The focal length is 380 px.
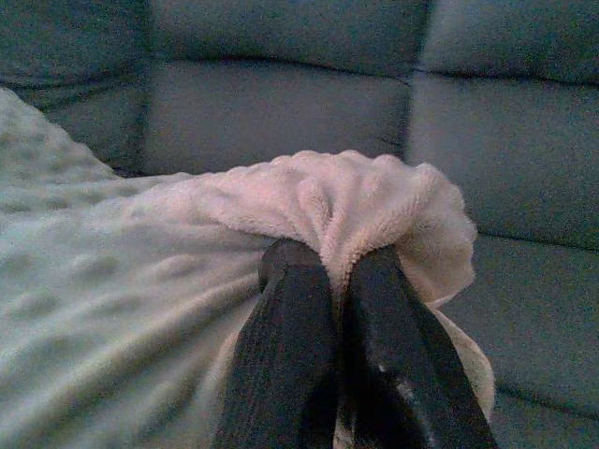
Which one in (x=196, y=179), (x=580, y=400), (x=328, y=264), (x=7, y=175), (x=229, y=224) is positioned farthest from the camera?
(x=580, y=400)

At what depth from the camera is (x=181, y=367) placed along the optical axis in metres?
0.08

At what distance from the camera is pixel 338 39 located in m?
0.65

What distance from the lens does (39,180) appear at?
0.20 meters

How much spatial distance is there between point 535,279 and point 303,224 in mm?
617

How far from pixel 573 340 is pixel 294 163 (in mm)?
534

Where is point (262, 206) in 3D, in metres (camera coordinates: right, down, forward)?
(-0.011, -0.004, 0.111)

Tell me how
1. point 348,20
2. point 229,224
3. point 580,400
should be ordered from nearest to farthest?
point 229,224, point 580,400, point 348,20

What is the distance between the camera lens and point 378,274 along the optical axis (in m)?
0.07

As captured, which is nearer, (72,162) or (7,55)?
(72,162)

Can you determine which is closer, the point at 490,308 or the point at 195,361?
the point at 195,361

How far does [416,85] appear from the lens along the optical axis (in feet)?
2.22

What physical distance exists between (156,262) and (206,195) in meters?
0.03

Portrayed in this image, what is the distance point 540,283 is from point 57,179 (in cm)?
63.3

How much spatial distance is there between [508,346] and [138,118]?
794 mm

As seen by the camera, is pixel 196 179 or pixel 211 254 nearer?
pixel 211 254

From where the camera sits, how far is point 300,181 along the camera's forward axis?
4.50 inches

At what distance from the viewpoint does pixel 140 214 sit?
132mm

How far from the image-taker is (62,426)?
0.230ft

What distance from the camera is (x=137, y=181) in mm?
179

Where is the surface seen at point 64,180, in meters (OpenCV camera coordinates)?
(-0.128, -0.021, 0.203)

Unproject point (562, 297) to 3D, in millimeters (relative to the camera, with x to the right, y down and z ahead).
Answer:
(385, 116, 550)

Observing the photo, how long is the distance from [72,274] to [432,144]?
659 mm
